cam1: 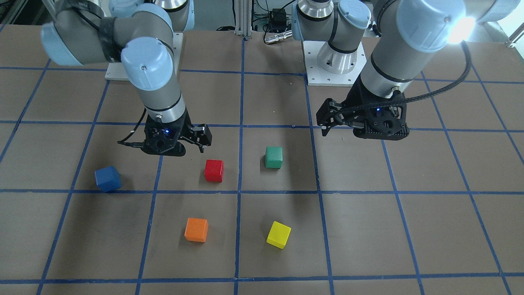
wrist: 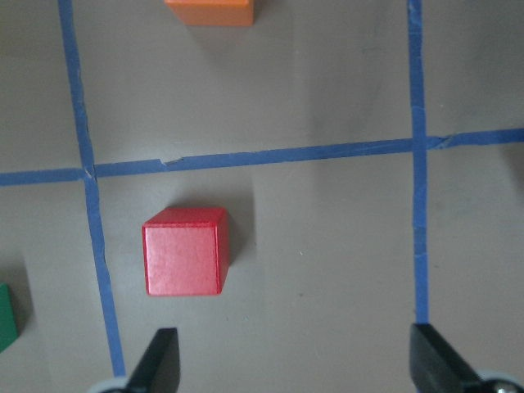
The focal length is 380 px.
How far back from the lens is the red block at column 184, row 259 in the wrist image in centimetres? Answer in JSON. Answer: {"value_cm": 23.8}
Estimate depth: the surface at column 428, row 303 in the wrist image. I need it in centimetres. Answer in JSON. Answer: {"value_cm": 29.4}
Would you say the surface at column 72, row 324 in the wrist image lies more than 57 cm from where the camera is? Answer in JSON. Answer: {"value": false}
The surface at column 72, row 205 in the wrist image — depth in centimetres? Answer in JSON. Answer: {"value_cm": 28.6}
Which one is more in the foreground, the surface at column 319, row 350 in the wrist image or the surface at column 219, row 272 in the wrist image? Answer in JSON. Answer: {"value": "surface at column 219, row 272 in the wrist image"}
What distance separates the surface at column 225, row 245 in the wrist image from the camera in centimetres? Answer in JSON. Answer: {"value_cm": 26.8}
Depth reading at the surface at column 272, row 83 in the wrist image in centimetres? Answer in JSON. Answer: {"value_cm": 26.9}
